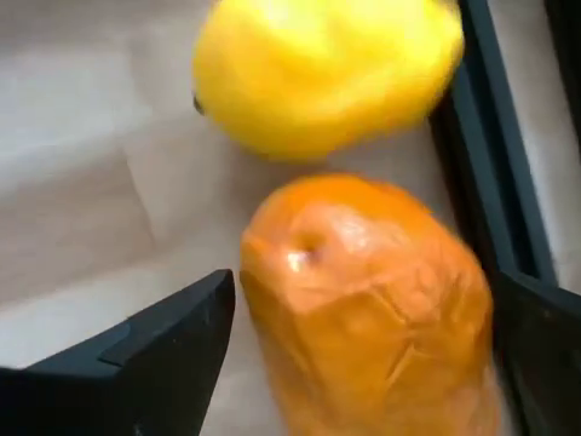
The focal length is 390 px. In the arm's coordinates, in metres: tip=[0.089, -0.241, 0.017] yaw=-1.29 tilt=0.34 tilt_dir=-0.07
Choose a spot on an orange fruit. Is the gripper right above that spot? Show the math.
Orange fruit: pixel (366, 308)
Going straight down, the gripper lands at: (373, 286)
Gap right in the image ≈ -0.006 m
Gap up in the image ≈ 0.001 m
Image right, in the arm's axes = (cos(yaw), sin(yaw)) = (cos(-1.29), sin(-1.29)) = (0.277, -0.961)
Image up, in the arm's axes = (-sin(yaw), cos(yaw)) = (0.961, 0.277)
Move = gap right × image right + gap up × image up = -0.006 × (0.277, -0.961) + 0.001 × (0.961, 0.277) = (-0.001, 0.006) m
Target = tip + move = (0.089, -0.241) + (-0.001, 0.006) = (0.088, -0.235) m
Distance to move = √((-0.001)² + 0.006²) = 0.006 m
Lined up (within 0.02 m)? 0.006 < 0.02, so yes
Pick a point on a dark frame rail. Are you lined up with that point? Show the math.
Dark frame rail: pixel (508, 182)
Going straight down, the gripper lands at: (373, 286)
Gap right in the image ≈ 0.051 m
Gap up in the image ≈ 0.030 m
Image right, in the arm's axes = (cos(yaw), sin(yaw)) = (cos(-1.29), sin(-1.29)) = (0.277, -0.961)
Image up, in the arm's axes = (-sin(yaw), cos(yaw)) = (0.961, 0.277)
Move = gap right × image right + gap up × image up = 0.051 × (0.277, -0.961) + 0.030 × (0.961, 0.277) = (0.043, -0.041) m
Target = tip + move = (0.089, -0.241) + (0.043, -0.041) = (0.132, -0.282) m
Distance to move = √(0.043² + (-0.041)²) = 0.059 m
Lined up (within 0.02 m)? 0.059 ≥ 0.02, so no
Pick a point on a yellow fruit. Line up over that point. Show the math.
Yellow fruit: pixel (324, 73)
Going straight down, the gripper lands at: (373, 286)
Gap right in the image ≈ -0.014 m
Gap up in the image ≈ 0.054 m
Image right, in the arm's axes = (cos(yaw), sin(yaw)) = (cos(-1.29), sin(-1.29)) = (0.277, -0.961)
Image up, in the arm's axes = (-sin(yaw), cos(yaw)) = (0.961, 0.277)
Move = gap right × image right + gap up × image up = -0.014 × (0.277, -0.961) + 0.054 × (0.961, 0.277) = (0.048, 0.028) m
Target = tip + move = (0.089, -0.241) + (0.048, 0.028) = (0.137, -0.213) m
Distance to move = √(0.048² + 0.028²) = 0.056 m
Lined up before the move (within 0.02 m)? 0.056 ≥ 0.02, so no
